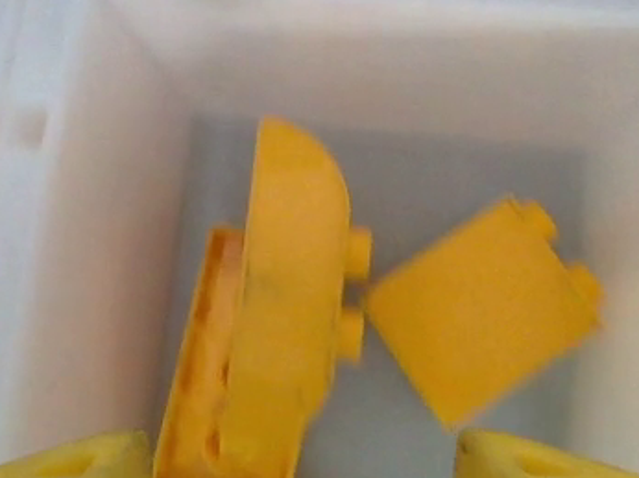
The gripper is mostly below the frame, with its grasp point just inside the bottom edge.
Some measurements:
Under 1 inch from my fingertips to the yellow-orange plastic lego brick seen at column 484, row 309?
no
